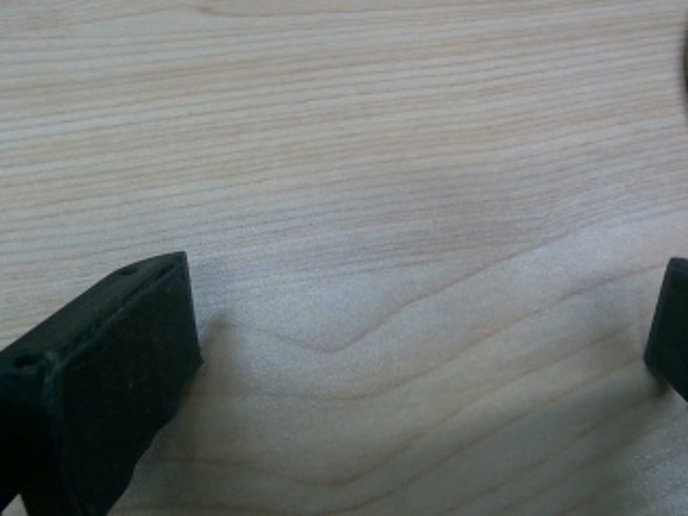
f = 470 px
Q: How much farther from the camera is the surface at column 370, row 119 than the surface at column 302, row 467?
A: ~3.6 cm
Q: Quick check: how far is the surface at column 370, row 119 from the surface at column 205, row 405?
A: ~9.3 cm
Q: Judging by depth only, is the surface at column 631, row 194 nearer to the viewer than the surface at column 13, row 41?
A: yep
